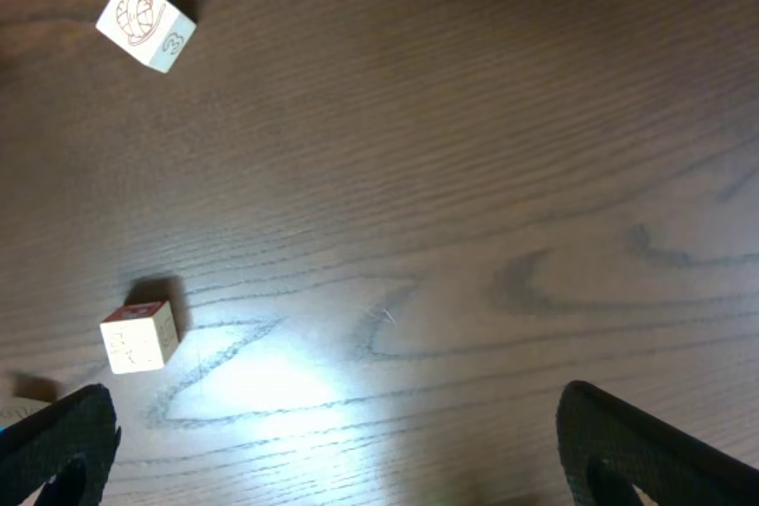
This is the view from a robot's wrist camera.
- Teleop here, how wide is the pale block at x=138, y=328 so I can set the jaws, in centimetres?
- Around 3.9 cm, I'd say.
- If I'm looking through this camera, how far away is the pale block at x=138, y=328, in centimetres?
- Looks like 24.4 cm.
